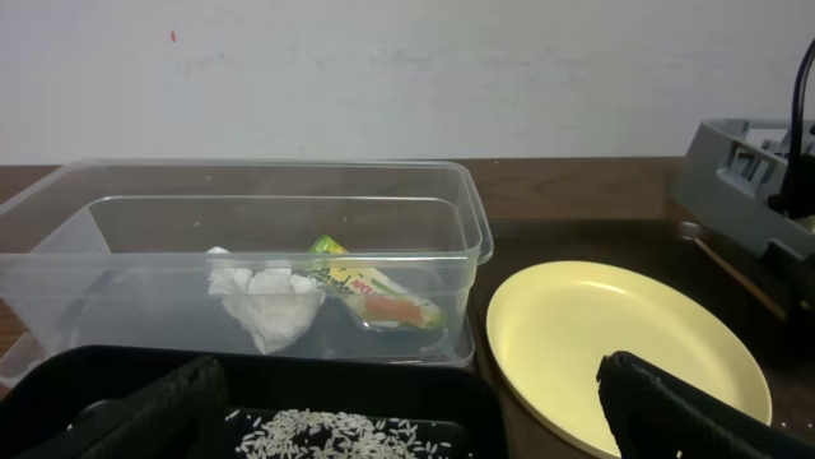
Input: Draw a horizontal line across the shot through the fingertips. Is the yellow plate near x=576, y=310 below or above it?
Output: In the shot, the yellow plate near x=576, y=310 is above the fingertips.
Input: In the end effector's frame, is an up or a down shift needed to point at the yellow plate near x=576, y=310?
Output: Move the gripper down.
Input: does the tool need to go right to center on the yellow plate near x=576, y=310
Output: Yes.
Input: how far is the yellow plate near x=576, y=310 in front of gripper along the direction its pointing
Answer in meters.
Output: About 0.211 meters along the axis.
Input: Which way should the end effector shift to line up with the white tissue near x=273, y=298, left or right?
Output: For the white tissue near x=273, y=298, it's left.
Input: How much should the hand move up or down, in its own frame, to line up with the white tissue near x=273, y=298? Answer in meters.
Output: It's 0.079 meters down.
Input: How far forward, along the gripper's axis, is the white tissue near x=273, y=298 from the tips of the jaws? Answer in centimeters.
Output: The white tissue near x=273, y=298: 14.1 centimeters.
